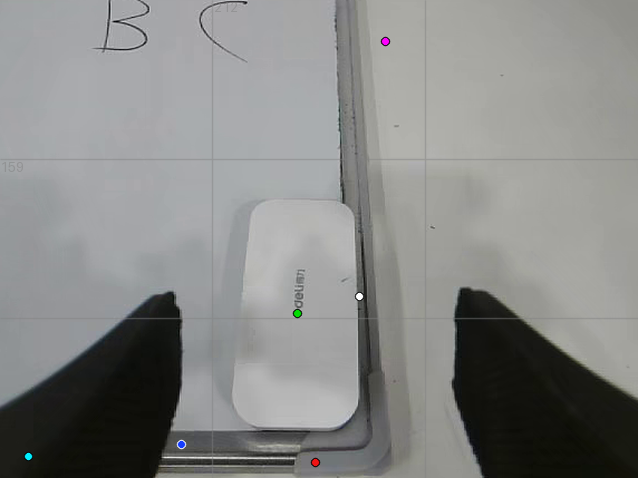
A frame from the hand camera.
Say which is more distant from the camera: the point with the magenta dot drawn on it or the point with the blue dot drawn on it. point with the magenta dot drawn on it
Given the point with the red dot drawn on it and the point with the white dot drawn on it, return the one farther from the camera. point with the white dot drawn on it
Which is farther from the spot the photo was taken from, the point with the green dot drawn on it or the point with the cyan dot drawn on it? point with the green dot drawn on it
